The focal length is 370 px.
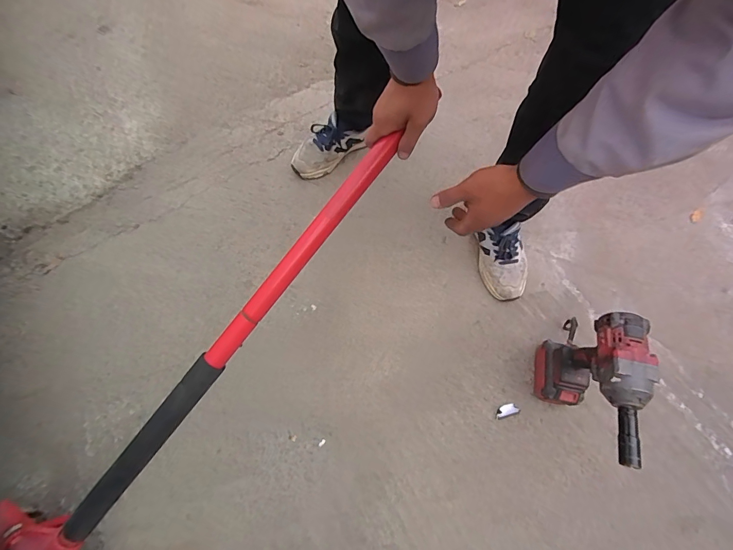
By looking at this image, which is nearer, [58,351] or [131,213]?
[58,351]

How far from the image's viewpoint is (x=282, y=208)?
967 millimetres

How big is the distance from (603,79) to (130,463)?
787mm

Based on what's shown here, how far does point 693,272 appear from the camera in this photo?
927 millimetres

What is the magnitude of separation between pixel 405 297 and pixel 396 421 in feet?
0.901

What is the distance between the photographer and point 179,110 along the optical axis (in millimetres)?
1132

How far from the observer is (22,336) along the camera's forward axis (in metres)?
0.849

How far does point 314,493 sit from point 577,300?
72.9 cm

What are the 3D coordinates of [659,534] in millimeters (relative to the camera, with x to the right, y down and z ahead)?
(566, 502, 721)

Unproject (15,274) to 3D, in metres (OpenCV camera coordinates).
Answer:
(-0.864, -0.001, 0.920)

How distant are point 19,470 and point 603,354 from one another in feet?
3.690

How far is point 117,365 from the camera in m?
0.817

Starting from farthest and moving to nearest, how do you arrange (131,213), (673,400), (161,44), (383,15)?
(161,44)
(131,213)
(673,400)
(383,15)

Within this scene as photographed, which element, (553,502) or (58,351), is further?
(58,351)

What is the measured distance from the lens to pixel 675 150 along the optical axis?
316 mm

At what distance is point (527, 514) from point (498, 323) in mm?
378

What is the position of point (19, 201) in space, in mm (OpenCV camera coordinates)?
(-933, -197, 1004)

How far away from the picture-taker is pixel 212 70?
1.181 meters

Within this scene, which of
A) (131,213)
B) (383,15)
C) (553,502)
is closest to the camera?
(383,15)

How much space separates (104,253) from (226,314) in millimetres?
366

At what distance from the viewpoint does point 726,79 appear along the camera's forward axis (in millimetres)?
261

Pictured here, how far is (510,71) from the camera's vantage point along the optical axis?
1.186 metres
